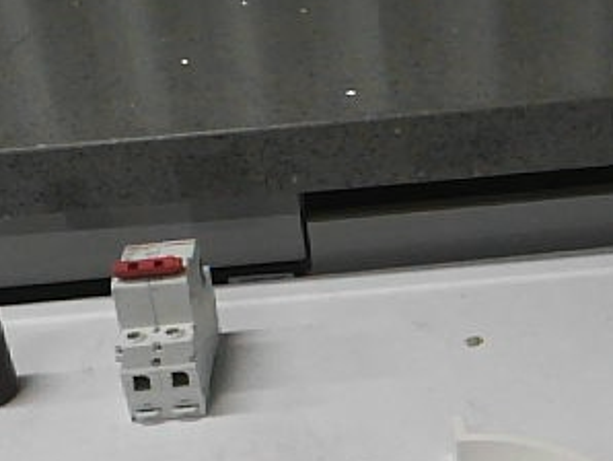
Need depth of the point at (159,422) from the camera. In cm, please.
Close to 46.7 cm.
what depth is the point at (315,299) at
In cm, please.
Estimated at 56.0 cm.
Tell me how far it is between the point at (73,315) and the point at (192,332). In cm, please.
Approximately 14.5 cm.
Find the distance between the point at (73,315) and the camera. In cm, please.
It's roughly 57.7 cm from the lens.
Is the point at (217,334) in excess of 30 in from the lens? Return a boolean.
false
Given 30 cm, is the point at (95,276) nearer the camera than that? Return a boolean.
false
